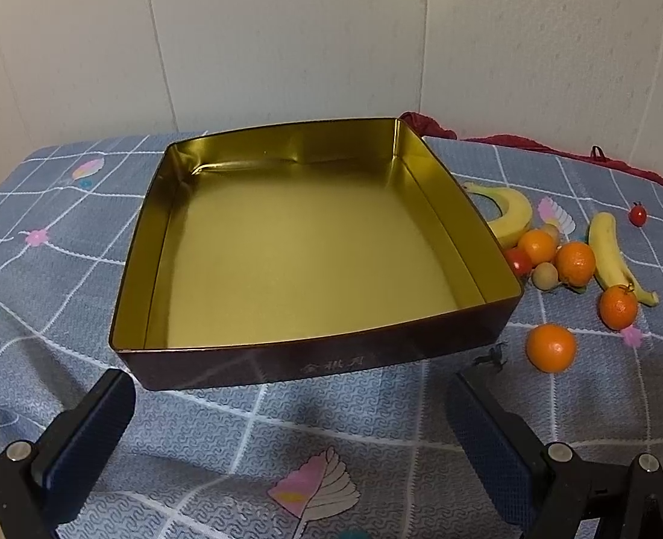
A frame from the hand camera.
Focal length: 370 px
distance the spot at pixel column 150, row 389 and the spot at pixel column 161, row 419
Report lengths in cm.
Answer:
2.4 cm
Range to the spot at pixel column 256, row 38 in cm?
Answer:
43.7 cm
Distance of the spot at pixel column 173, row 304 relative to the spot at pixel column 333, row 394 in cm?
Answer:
15.2 cm
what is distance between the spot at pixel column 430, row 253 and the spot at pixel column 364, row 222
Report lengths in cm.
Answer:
7.2 cm
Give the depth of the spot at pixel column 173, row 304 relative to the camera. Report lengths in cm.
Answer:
28.6 cm
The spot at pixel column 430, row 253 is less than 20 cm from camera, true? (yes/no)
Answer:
no
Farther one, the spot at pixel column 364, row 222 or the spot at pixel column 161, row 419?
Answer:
the spot at pixel column 364, row 222
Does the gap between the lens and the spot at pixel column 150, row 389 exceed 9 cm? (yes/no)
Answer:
yes
